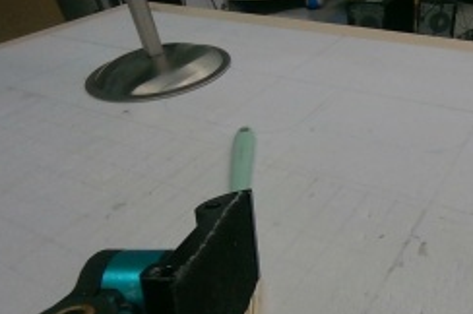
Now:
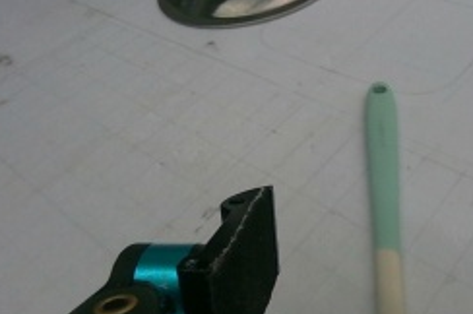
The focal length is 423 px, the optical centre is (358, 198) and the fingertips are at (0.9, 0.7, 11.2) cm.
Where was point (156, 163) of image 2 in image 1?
[78, 182]
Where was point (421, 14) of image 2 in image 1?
[281, 88]
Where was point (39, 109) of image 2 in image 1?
out of view
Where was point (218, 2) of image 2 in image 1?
[134, 85]
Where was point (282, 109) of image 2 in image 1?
[176, 146]
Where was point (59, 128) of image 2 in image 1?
out of view
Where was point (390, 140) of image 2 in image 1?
[248, 157]
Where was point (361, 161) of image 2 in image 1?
[228, 171]
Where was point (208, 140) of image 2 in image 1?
[120, 167]
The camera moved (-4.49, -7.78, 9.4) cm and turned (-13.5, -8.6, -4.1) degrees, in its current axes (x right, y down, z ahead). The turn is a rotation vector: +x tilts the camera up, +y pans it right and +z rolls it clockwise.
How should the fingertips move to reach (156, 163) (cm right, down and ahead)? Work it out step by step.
Match in image 1: (78, 182)
Lens distortion: small
Corrected for the turn = (78, 182) rotated by (13.5, 8.6, 4.1) degrees = (158, 68)
Shift in y = 68 - 163 = -95 px
Pixels from centre = 68 - 198 = -130 px
Depth = (focal length · move down - pixels from centre · move ahead) / shift = (423 · (-7.78) - (-130) · 9.4) / (-95) = (-3290.94 - (-1222)) / (-95) = -2068.94 / (-95) = 21.8 cm
Right of the camera = (x - centre x) · depth / focal length = (156 - 358) · 21.8 / 423 = -10.4 cm
Down from the camera = (y - centre y) · depth / focal length = (163 - 198) · 21.8 / 423 = -1.8 cm
Offset = (right, down, depth) - fingertips = (-10.4, -1.8, 21.8) - (0.9, 0.7, 11.2) = (-11.3, -2.5, 10.6) cm
Between the fingers? no
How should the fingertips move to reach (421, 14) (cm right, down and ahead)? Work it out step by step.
Match in image 1: (281, 88)
Lens distortion: small
Corrected for the turn = (281, 88) rotated by (13.5, 8.6, 4.1) degrees = (354, -29)
Shift in x = 354 - 421 = -67 px
Pixels from centre = 354 - 358 = -4 px
Depth = (focal length · move right - pixels from centre · move ahead) / shift = (423 · (-4.49) - (-4) · 9.4) / (-67) = (-1899.27 - (-37.6)) / (-67) = -1861.67 / (-67) = 27.8 cm
Right of the camera = (x - centre x) · depth / focal length = (421 - 358) · 27.8 / 423 = 4.1 cm
Down from the camera = (y - centre y) · depth / focal length = (14 - 198) · 27.8 / 423 = -12.1 cm
Offset = (right, down, depth) - fingertips = (4.1, -12.1, 27.8) - (0.9, 0.7, 11.2) = (3.2, -12.8, 16.6) cm
Between the fingers? no
